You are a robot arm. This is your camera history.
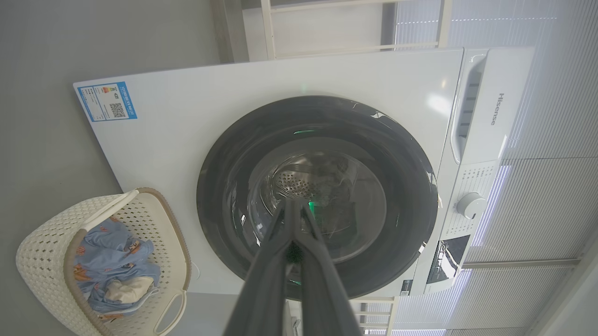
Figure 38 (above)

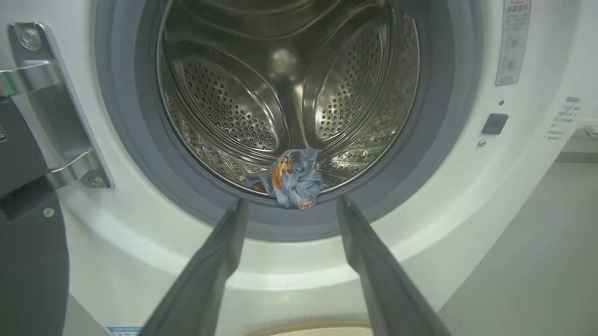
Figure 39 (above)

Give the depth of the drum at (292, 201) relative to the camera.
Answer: approximately 33.9 centimetres
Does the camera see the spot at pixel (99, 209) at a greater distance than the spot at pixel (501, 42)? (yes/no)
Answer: yes
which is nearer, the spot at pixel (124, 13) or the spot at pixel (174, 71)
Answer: the spot at pixel (124, 13)
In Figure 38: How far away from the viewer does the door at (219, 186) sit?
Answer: approximately 46.7 centimetres
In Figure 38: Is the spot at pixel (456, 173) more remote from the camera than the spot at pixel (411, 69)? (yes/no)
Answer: yes
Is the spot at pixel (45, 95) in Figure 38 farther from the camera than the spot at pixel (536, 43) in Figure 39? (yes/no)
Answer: yes
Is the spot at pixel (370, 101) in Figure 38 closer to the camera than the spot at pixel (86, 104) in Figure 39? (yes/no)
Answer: no
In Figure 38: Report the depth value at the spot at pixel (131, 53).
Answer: approximately 58.8 centimetres
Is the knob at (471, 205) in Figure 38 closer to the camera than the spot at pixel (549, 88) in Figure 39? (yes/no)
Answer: no
